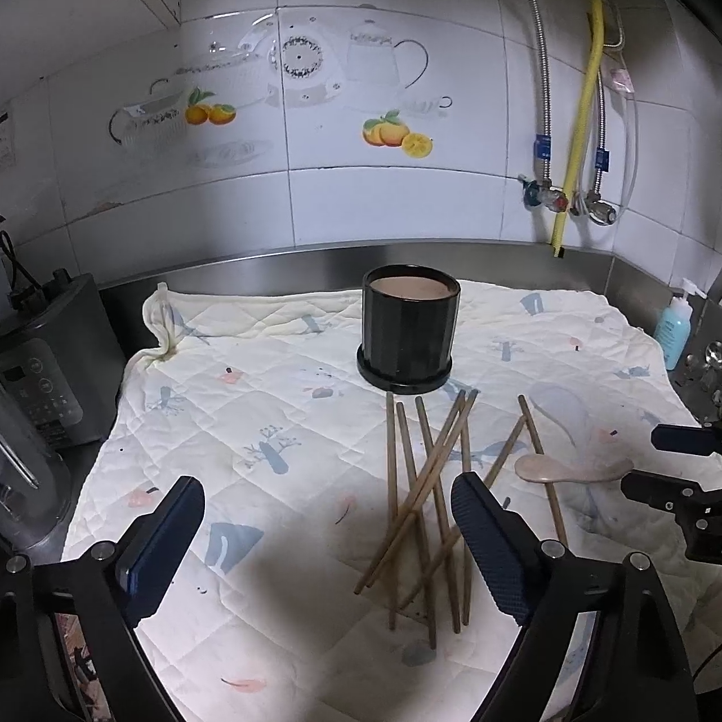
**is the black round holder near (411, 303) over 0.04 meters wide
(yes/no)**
yes

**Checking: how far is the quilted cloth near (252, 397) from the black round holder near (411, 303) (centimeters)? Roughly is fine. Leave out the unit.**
19

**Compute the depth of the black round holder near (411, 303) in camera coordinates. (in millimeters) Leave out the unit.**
311

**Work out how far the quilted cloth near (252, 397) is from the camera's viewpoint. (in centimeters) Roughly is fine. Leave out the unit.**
38

